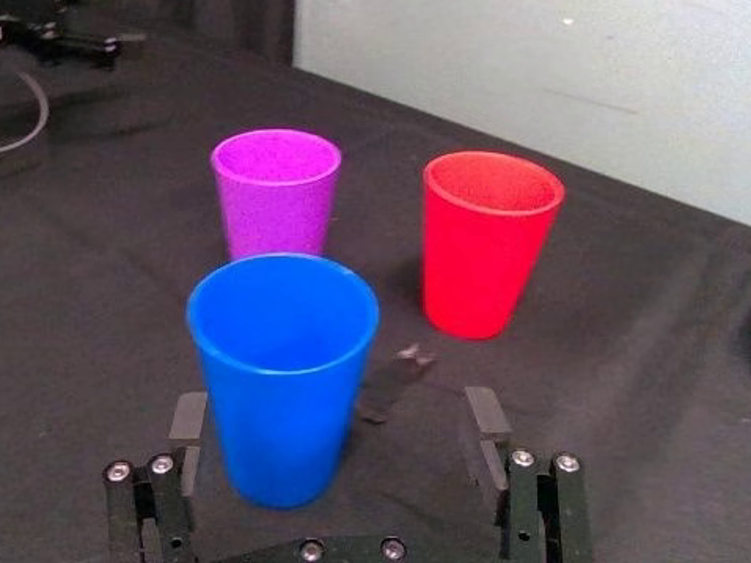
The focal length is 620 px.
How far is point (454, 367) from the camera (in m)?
0.303
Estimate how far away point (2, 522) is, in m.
0.226
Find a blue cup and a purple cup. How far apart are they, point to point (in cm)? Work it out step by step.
Blue cup: pixel (282, 321), depth ≈ 24.5 cm
Purple cup: pixel (275, 170), depth ≈ 34.8 cm
Difference across the image ≈ 6.8 cm
Depth difference = 34.8 - 24.5 = 10.3 cm
Distance = sqrt(difference across the image^2 + depth difference^2) = sqrt(6.8^2 + 10.3^2) = 12.3 cm
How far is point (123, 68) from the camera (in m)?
0.682
